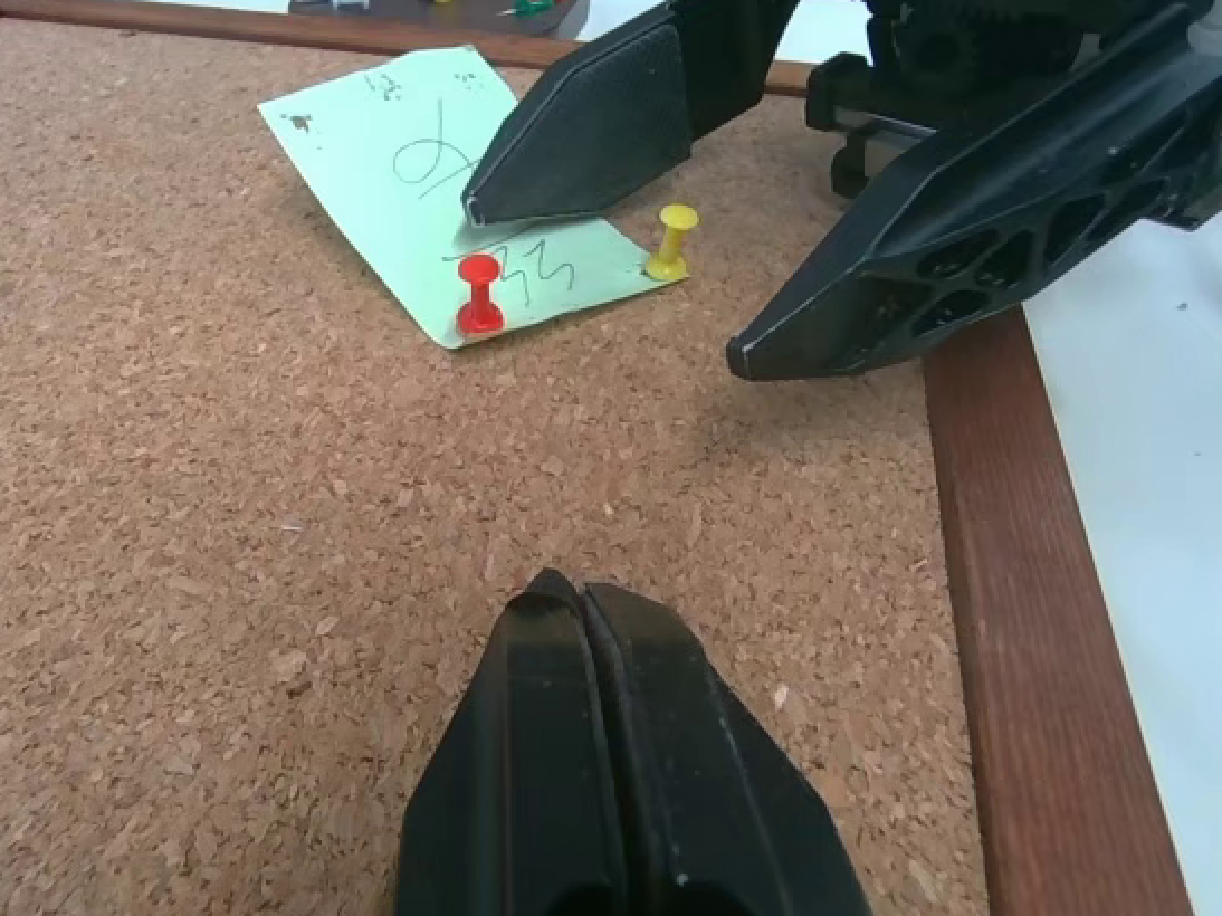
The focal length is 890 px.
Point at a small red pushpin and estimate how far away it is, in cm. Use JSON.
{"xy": [479, 318], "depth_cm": 15.1}
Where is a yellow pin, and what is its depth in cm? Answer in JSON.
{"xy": [669, 266], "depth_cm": 16.5}
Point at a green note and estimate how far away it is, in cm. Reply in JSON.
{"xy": [385, 139], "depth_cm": 17.5}
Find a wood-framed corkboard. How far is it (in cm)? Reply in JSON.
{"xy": [161, 550], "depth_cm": 11.8}
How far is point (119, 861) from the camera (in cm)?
8.9
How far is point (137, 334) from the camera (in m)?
0.15
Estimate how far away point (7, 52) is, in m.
0.24
